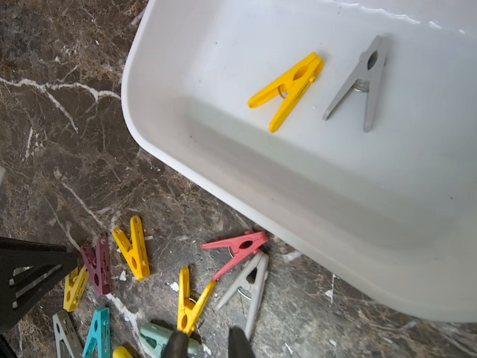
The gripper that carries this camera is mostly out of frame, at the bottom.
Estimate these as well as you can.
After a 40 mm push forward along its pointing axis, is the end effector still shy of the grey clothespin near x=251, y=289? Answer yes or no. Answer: Yes.
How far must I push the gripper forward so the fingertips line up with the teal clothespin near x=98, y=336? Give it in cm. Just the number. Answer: 10.9
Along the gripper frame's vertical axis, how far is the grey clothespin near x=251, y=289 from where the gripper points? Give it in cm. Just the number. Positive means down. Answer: 5.4
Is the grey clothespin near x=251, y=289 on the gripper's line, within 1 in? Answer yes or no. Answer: No.
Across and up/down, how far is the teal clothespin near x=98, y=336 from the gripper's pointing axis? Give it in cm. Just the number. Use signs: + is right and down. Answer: (-11.1, 14.3)
